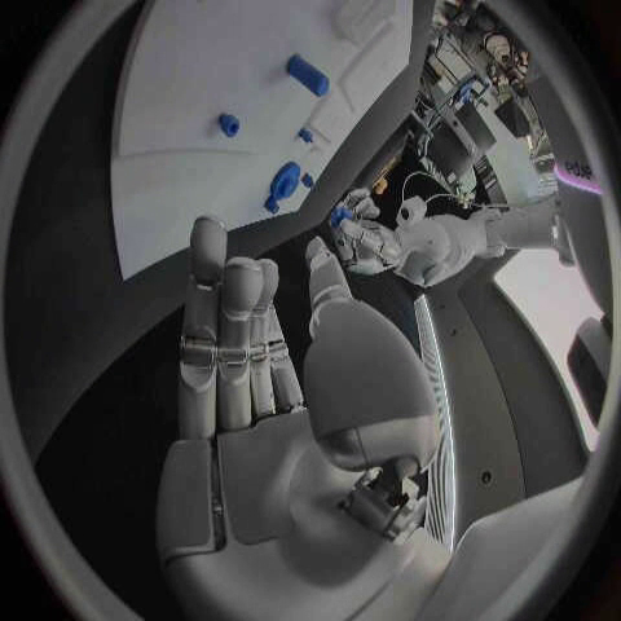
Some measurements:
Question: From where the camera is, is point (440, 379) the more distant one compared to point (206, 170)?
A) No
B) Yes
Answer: B

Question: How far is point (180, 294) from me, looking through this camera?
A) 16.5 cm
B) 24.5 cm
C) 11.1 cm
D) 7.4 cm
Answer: B

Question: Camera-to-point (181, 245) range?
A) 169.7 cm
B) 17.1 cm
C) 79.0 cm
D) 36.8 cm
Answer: B

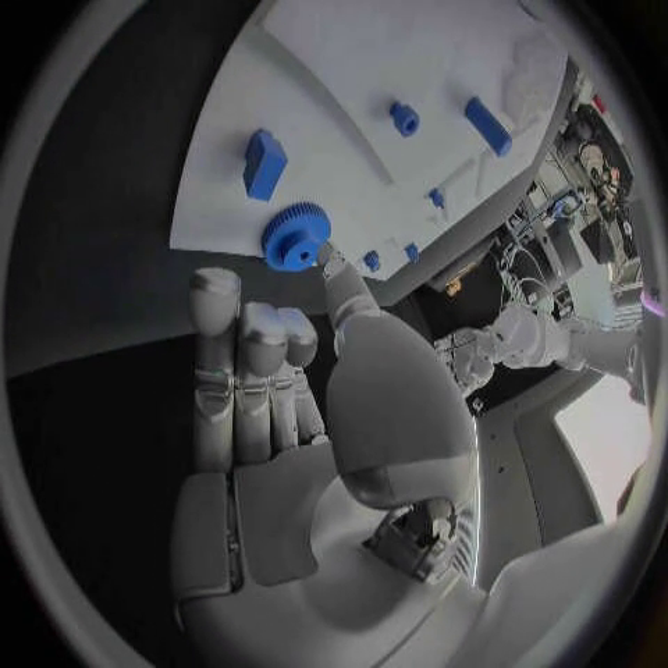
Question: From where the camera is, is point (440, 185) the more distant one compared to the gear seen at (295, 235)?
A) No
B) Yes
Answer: B

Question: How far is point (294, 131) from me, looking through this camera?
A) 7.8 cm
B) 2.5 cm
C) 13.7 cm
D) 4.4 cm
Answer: A

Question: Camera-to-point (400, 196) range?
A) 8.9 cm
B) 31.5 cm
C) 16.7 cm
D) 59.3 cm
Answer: C

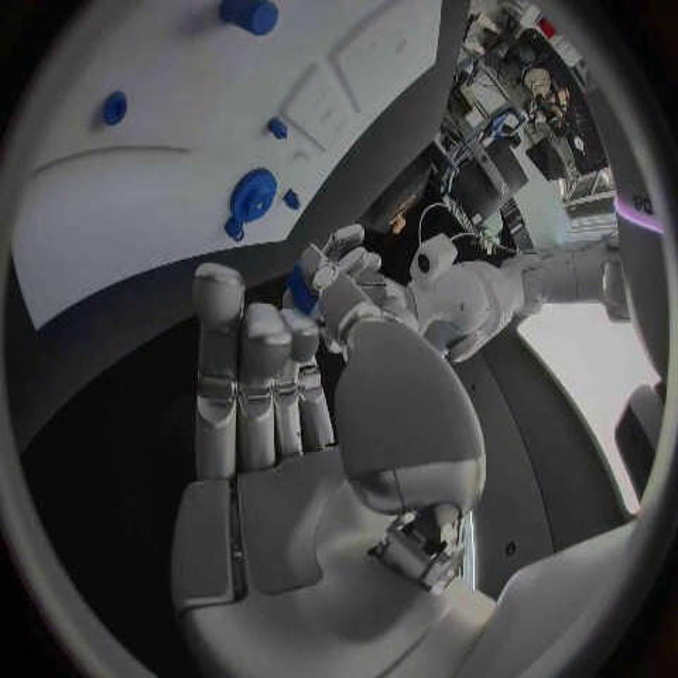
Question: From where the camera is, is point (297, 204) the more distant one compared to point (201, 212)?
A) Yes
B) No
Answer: A

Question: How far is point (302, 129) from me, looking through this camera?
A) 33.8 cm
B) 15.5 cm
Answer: B

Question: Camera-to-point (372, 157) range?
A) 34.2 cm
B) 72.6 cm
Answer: A

